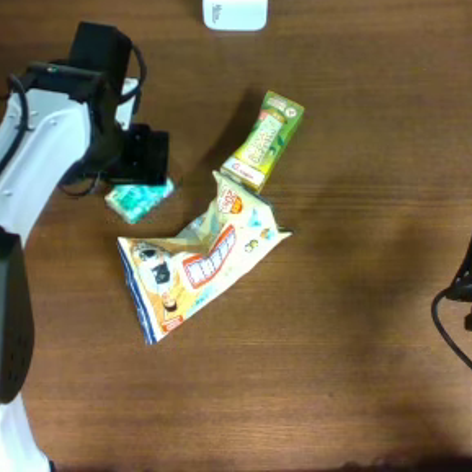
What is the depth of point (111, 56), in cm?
74.1
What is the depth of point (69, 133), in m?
0.611
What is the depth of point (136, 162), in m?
0.817
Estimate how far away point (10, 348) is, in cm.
49.4
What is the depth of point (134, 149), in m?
0.822
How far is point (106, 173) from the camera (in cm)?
81.2
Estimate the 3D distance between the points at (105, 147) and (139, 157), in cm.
7.5
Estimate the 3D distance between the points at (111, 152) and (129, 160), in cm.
5.0
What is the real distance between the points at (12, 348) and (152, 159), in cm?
37.1
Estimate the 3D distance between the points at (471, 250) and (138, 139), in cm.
37.2
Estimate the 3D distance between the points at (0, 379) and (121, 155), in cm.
35.4
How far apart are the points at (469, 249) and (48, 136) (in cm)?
43.4
